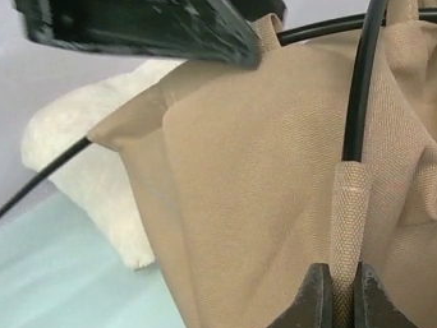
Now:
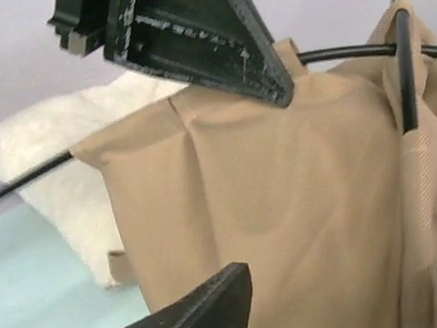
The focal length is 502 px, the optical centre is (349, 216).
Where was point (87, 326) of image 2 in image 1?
[119, 306]
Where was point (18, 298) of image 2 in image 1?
[56, 281]
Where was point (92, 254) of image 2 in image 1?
[120, 238]
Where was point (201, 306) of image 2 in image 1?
on the gripper
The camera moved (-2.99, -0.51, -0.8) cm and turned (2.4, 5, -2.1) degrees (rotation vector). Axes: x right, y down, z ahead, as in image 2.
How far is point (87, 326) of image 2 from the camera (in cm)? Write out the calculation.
Match in image 1: (119, 306)
Lens distortion: small
Without the rotation = (119, 306) rotated by (-2.4, -5, 2.1) degrees = (58, 323)
Disparity in x = 58 - 87 = -29 px
Pixels from centre = 58 - 349 = -291 px
Depth = (focal length · move right - pixels from centre · move ahead) / disparity = (502 · (-2.99) - (-291) · (-0.8)) / (-29) = (-1500.98 - 232.8) / (-29) = -1733.78 / (-29) = 59.8 cm
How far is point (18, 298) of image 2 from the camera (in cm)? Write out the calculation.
Match in image 1: (56, 281)
Lens distortion: too large to triangulate
Depth by eye ≈ 63.0 cm
